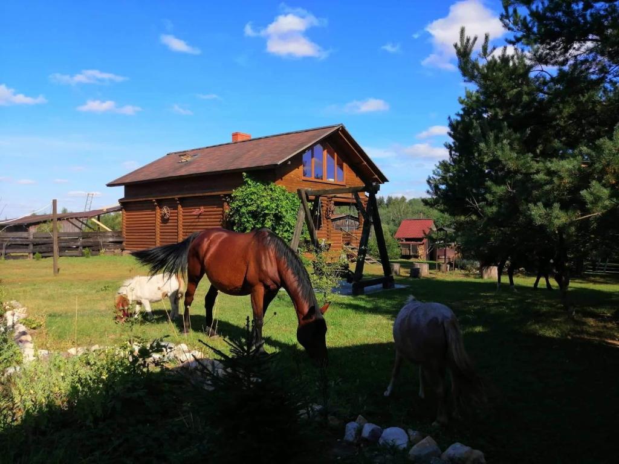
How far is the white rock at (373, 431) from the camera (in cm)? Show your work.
Opposite edges: (361, 428), (380, 435)
True span ≈ 17.6 cm
Span in pixels = √((380 - 361)² + (435 - 428)²) = 20 px
Focal length ≈ 410 px
Distance = focal length × true span / span in pixels = 410 × 17.6 / 20 = 360.8 cm
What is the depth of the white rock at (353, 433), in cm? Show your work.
Opposite edges: (352, 421), (352, 442)
True span ≈ 18.7 cm
Span in pixels = 442 - 421 = 21 px
Distance = focal length × true span / span in pixels = 410 × 18.7 / 21 = 365.1 cm
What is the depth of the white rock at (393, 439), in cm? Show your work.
Opposite edges: (378, 439), (408, 439)
True span ≈ 25.4 cm
Span in pixels = 408 - 378 = 30 px
Distance = focal length × true span / span in pixels = 410 × 25.4 / 30 = 347.1 cm
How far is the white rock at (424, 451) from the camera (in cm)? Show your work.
Opposite edges: (411, 460), (436, 443)
True span ≈ 24.4 cm
Span in pixels = √((436 - 411)² + (460 - 443)²) = 30 px
Distance = focal length × true span / span in pixels = 410 × 24.4 / 30 = 333.5 cm
